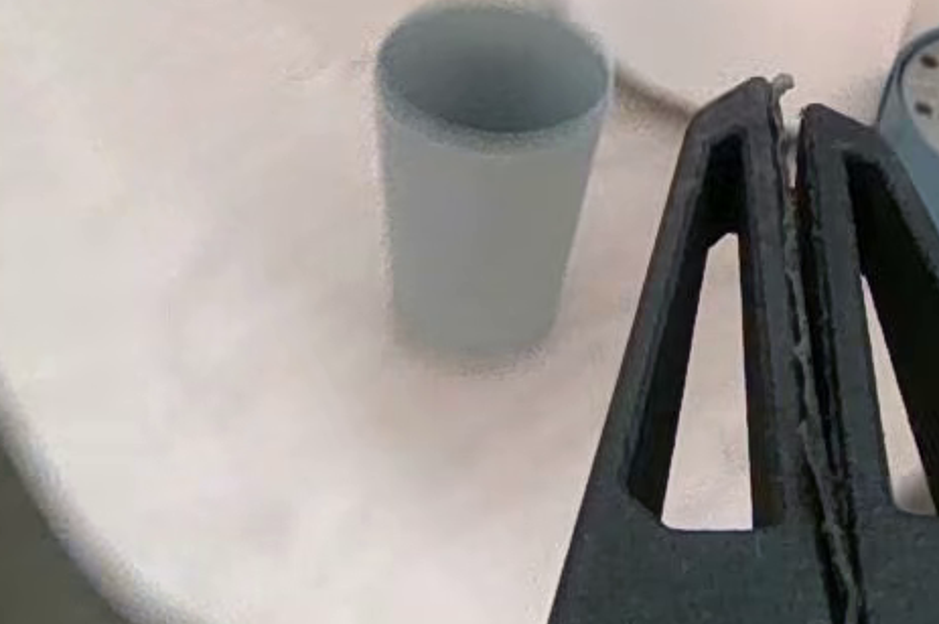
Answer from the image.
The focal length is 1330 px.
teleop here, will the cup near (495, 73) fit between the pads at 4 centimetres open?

no

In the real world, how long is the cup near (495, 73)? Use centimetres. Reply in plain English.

I'd say 12.7 centimetres.

